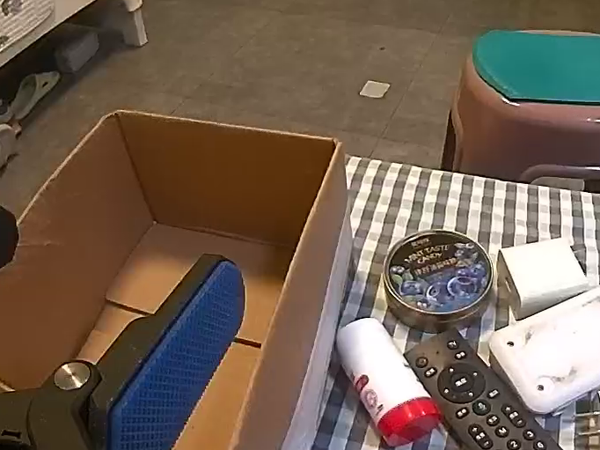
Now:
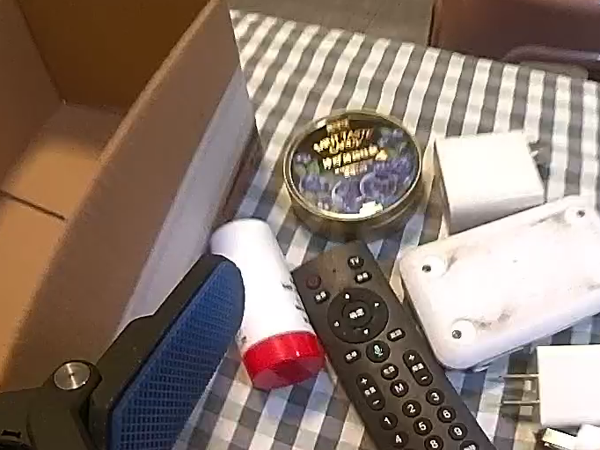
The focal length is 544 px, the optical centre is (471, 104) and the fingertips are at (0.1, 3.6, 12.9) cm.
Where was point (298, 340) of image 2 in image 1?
[422, 404]
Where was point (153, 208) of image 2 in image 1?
[312, 313]
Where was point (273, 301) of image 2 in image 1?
[397, 379]
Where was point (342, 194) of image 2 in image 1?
[435, 294]
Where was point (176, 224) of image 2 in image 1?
[322, 329]
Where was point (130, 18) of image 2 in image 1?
[246, 158]
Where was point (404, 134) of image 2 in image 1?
[474, 246]
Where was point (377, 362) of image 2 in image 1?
[483, 414]
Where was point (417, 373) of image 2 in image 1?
[514, 419]
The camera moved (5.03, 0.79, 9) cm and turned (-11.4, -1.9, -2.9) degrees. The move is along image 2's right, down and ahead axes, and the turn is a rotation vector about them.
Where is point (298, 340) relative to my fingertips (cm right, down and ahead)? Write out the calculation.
In image 1: (422, 404)
Lens distortion: too large to triangulate
Depth by eye ≈ 21.0 cm
Right of the camera ≈ -7.4 cm
Down from the camera ≈ 10.1 cm
From the fingertips = (right, down, depth) − fingertips = (-7.4, 10.1, 21.0) − (0.1, 3.6, 12.9) = (-7.5, 6.5, 8.1) cm
Between the fingers? no
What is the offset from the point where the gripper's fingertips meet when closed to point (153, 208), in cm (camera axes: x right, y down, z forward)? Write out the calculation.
In image 1: (312, 313)
Lens distortion: too large to triangulate
Depth by eye ≈ 18.8 cm
Right of the camera ≈ -12.7 cm
Down from the camera ≈ 4.1 cm
From the fingertips = (right, down, depth) − fingertips = (-12.7, 4.1, 18.8) − (0.1, 3.6, 12.9) = (-12.8, 0.5, 5.9) cm
Between the fingers? no
